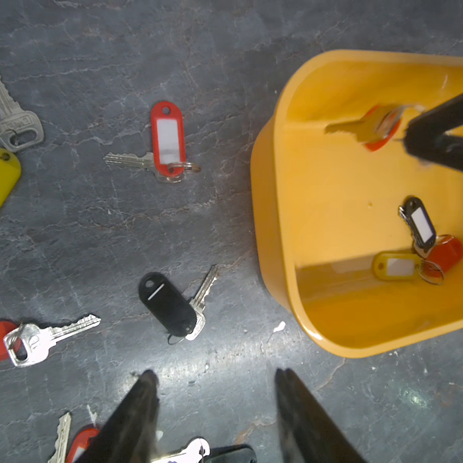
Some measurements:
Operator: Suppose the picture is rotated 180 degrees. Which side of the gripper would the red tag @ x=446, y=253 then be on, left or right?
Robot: Left
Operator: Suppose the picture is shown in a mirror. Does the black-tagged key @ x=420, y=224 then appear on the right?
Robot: No
